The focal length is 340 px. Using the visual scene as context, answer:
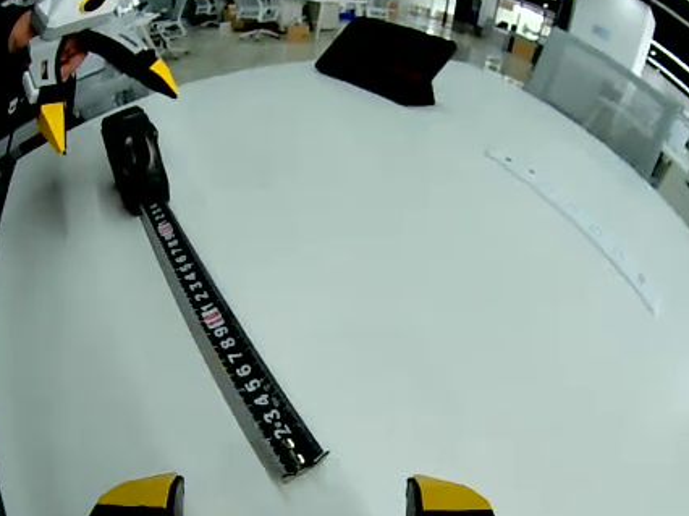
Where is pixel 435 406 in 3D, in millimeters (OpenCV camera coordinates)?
(56, 85, 183)

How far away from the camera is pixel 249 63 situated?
9.069 ft

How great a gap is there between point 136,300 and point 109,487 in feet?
0.42

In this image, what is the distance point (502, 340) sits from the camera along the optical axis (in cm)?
22.1

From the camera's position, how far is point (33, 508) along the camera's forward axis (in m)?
0.09

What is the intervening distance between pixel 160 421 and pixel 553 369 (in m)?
0.27

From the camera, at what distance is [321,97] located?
1.535ft

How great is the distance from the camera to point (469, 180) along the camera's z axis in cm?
35.6

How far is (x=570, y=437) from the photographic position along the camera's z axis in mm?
175

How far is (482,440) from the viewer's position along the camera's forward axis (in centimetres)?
17.1

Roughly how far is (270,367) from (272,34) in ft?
15.26

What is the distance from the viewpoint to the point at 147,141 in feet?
0.82

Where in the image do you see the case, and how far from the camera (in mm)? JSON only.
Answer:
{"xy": [133, 159], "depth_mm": 244}

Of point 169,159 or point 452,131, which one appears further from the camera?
point 452,131

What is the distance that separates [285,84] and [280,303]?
0.43 m

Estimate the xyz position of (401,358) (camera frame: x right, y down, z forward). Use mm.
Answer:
(36, 60, 202)

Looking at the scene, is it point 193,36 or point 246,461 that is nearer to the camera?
point 246,461

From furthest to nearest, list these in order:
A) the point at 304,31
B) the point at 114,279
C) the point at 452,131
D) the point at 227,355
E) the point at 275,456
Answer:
the point at 304,31 → the point at 452,131 → the point at 114,279 → the point at 227,355 → the point at 275,456

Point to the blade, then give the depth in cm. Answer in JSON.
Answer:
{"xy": [219, 337], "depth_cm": 18.5}
